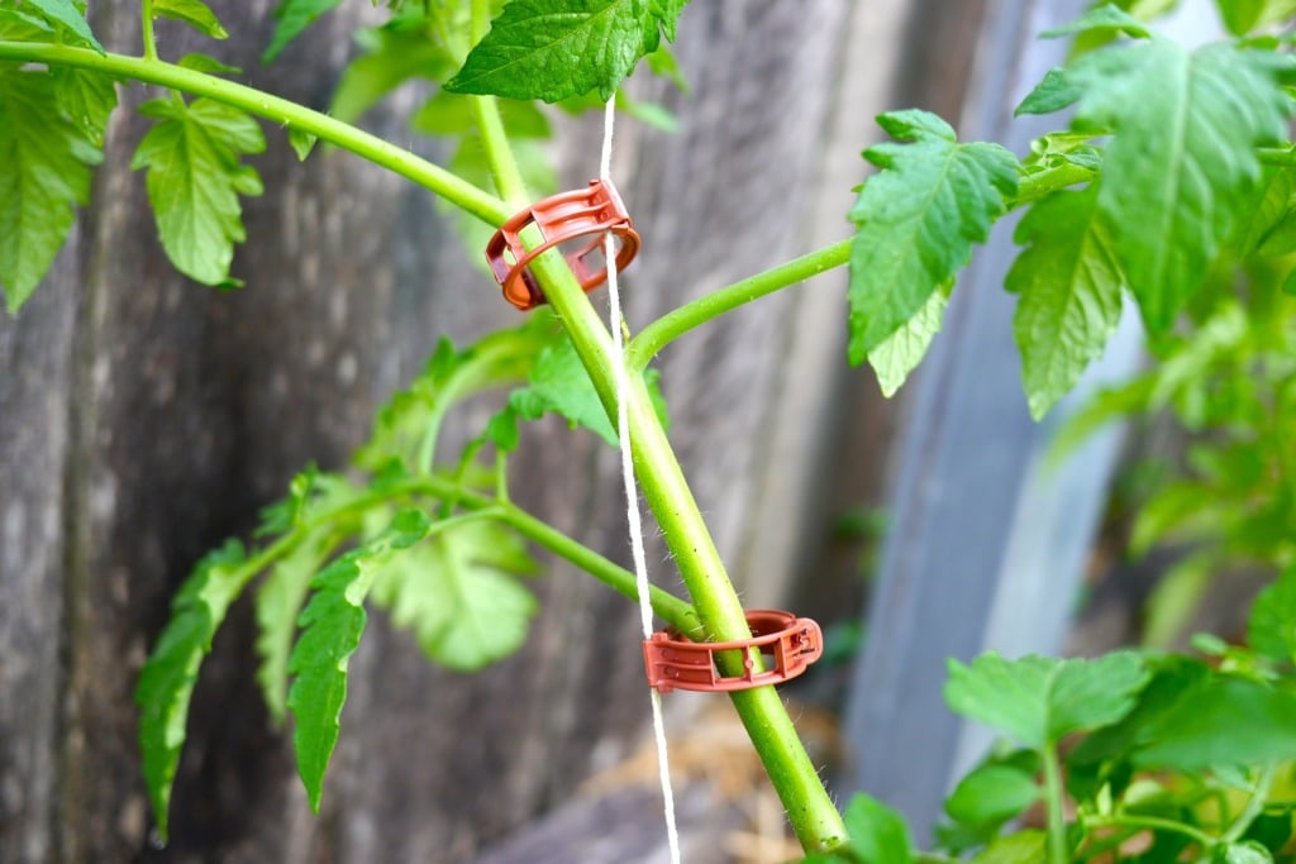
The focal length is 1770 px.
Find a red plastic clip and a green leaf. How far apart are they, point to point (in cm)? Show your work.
Red plastic clip: at (700, 657), depth ~ 28.6 cm
Green leaf: at (334, 645), depth ~ 29.4 cm
Difference across the image ~ 6.0 cm
Depth difference = 29.4 - 28.6 = 0.8 cm
Straight-line distance = sqrt(difference across the image**2 + depth difference**2) = sqrt(6.0**2 + 0.8**2) = 6.1 cm
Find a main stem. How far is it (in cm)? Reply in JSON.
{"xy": [685, 538], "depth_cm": 29.0}
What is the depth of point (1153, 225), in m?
0.239
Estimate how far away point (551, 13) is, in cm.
28.2
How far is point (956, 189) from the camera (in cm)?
26.3
